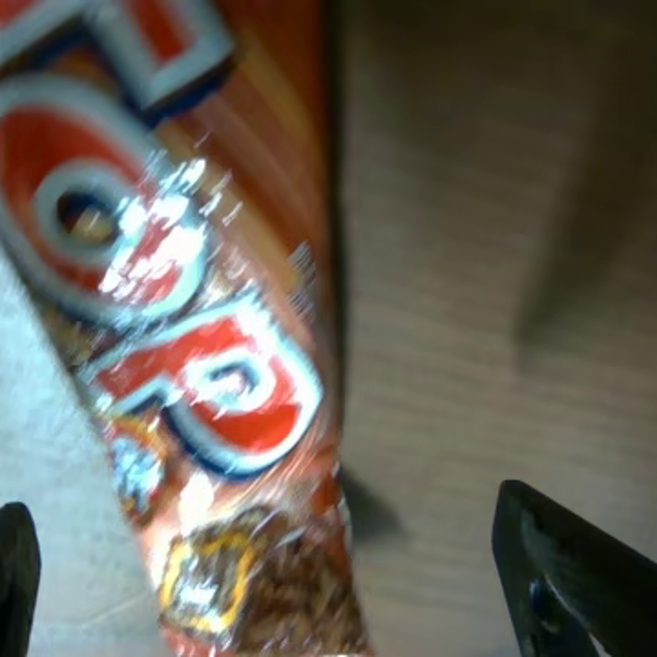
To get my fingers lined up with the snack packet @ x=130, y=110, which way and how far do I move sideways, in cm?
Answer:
1.2 to the left
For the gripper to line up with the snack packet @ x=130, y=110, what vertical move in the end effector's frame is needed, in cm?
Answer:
6.6 up
